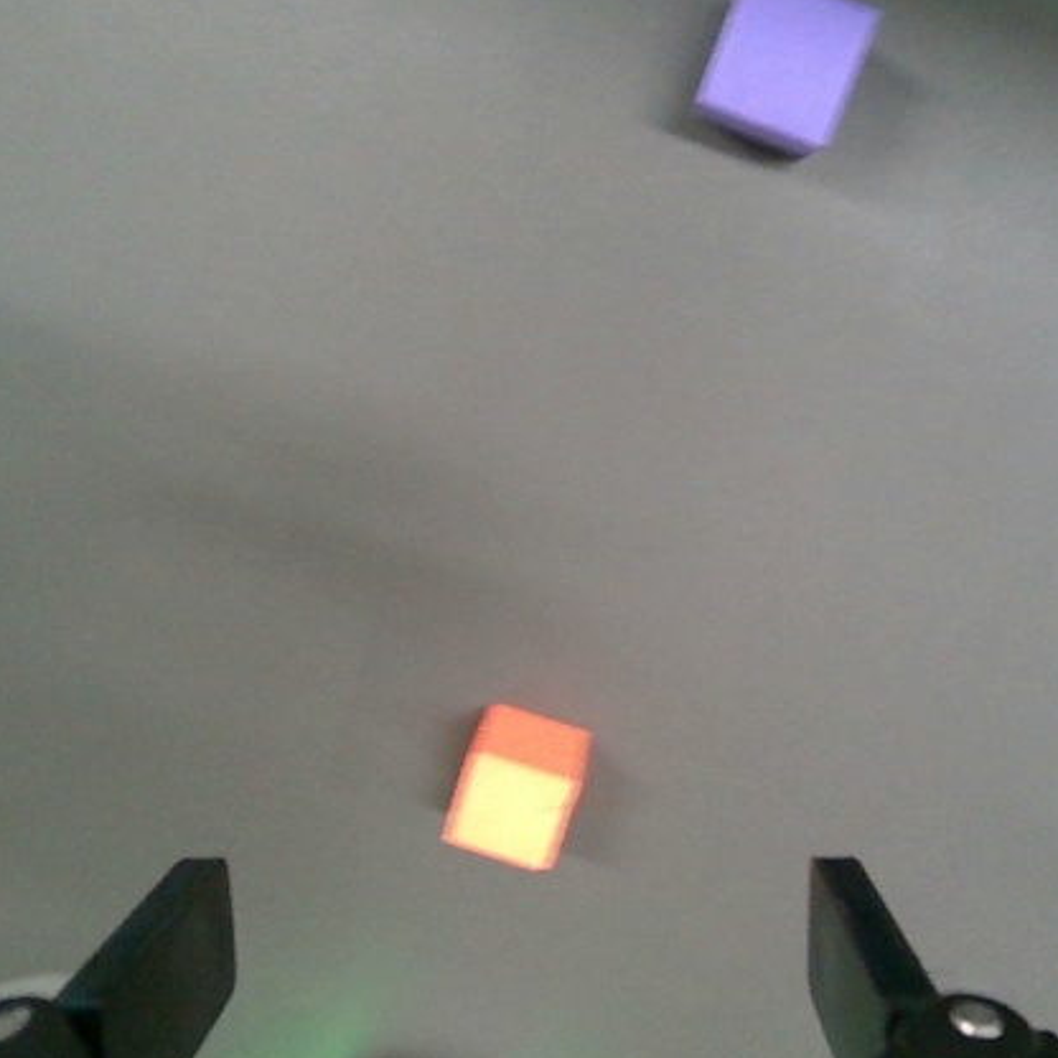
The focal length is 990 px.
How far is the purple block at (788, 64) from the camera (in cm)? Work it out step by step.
True span ≈ 6.3 cm
Edges: (720, 38), (851, 88)
Span in pixels = sqrt((851 - 720)^2 + (88 - 38)^2) = 140 px
Depth = focal length * true span / span in pixels = 990 * 6.3 / 140 = 44.5 cm
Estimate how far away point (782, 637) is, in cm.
57.8
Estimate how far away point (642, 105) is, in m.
0.51
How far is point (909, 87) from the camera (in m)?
0.49
